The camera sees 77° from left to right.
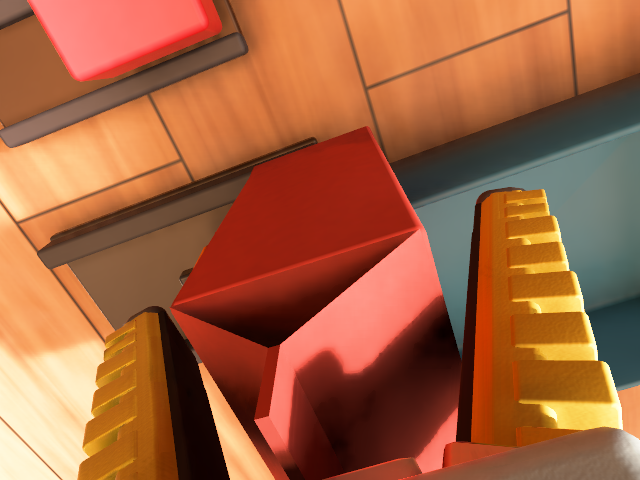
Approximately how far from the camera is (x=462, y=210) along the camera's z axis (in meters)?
0.291

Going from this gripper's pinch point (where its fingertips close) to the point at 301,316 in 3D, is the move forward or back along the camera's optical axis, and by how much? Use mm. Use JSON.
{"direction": "back", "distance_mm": 55}

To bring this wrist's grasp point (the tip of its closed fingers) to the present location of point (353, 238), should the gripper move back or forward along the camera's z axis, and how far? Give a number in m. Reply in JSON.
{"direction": "back", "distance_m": 0.051}

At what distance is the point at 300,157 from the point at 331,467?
0.134m

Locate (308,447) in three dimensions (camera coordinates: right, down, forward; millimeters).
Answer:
(-2, 32, 62)

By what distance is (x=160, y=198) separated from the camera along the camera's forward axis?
0.273m

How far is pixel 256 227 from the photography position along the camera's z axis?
0.116 m

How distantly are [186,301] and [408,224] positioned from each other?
0.052m

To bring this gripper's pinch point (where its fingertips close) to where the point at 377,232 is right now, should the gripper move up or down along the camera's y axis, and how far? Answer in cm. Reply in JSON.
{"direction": "up", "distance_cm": 1.7}

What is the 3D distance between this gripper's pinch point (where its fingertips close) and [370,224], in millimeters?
52

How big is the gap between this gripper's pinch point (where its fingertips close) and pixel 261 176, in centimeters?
6.2

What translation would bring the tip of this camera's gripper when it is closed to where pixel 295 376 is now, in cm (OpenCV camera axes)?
(-0.6, 0.7, -7.3)

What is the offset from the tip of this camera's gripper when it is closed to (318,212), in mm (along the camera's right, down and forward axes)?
(-2, -23, -31)

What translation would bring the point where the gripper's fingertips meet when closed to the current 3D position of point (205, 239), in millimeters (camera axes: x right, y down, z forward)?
(-83, -16, 147)

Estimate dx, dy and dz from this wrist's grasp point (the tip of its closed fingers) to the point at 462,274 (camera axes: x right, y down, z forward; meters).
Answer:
(0.109, 0.011, 0.174)

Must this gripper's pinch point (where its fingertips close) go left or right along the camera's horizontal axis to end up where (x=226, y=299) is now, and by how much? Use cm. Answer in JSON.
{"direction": "left", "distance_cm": 2.2}

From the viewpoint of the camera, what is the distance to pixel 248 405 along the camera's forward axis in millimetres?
91

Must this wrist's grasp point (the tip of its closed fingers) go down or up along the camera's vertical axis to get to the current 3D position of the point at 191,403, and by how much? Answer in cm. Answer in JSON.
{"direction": "down", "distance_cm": 2.6}

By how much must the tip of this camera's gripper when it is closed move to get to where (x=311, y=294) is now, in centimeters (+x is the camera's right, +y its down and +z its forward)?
(-0.3, -0.4, -5.5)

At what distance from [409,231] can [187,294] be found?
52 mm
